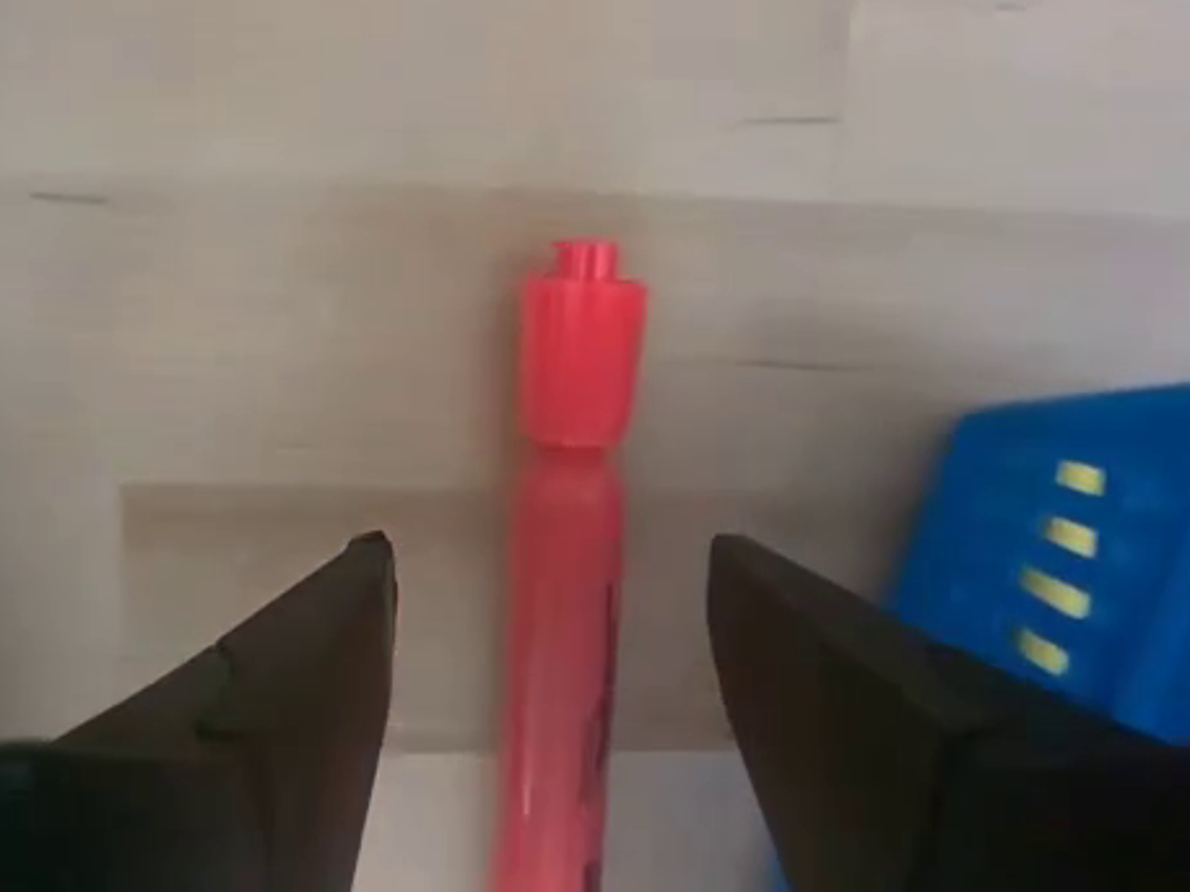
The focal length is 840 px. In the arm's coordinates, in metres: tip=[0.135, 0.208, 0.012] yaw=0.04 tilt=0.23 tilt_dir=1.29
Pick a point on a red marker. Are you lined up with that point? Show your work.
Red marker: at (580, 305)
Spot straight below the gripper: (548, 552)
Offset right in the picture: about 0.003 m
Offset up in the picture: about 0.034 m
Picture right, in the arm's axes = (cos(yaw), sin(yaw)) = (cos(0.04), sin(0.04)) = (0.999, 0.040)
Picture up, in the arm's axes = (-sin(yaw), cos(yaw)) = (-0.040, 0.999)
Move = offset right * picture right + offset up * picture up = 0.003 * (0.999, 0.040) + 0.034 * (-0.040, 0.999) = (0.002, 0.034) m
Target = tip + move = (0.135, 0.208) + (0.002, 0.034) = (0.137, 0.242) m
Length of the move = sqrt(0.002^2 + 0.034^2) = 0.034 m
Lined up (within 0.02 m)? 0.034 >= 0.02, so no
